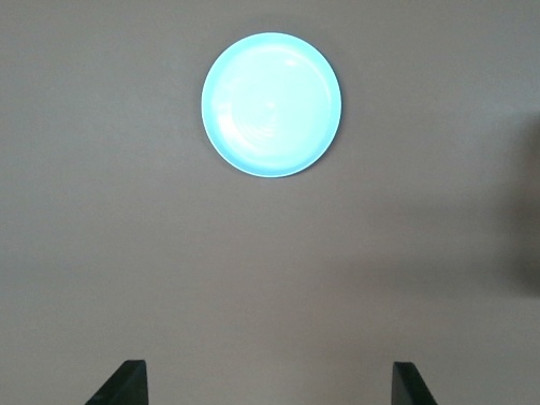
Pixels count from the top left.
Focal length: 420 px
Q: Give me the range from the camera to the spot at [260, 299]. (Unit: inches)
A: Looks like 23.7in.
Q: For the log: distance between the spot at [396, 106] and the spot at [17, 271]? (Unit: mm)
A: 599mm or so.
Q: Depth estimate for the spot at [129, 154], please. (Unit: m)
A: I'd say 0.601m.
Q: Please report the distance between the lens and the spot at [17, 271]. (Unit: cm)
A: It's 63.7cm away.
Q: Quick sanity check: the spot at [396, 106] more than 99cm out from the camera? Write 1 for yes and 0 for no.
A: 0
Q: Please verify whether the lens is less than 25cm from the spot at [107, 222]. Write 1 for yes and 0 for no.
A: 0
